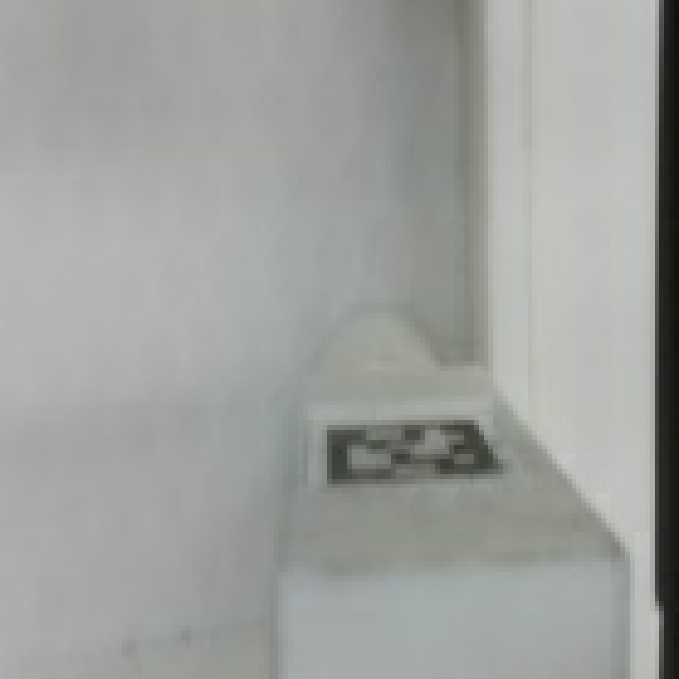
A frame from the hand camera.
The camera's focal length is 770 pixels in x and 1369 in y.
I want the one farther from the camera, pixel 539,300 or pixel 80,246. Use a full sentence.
As for pixel 539,300 and pixel 80,246, the farther away is pixel 80,246.

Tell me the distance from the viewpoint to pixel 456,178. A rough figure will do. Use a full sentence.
Relative to the camera, pixel 456,178 sits at a depth of 0.15 metres.

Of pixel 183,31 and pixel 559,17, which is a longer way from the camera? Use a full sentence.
Depth comparison of pixel 183,31 and pixel 559,17: the farther is pixel 183,31.

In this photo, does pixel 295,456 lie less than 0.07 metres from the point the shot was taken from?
Nope.

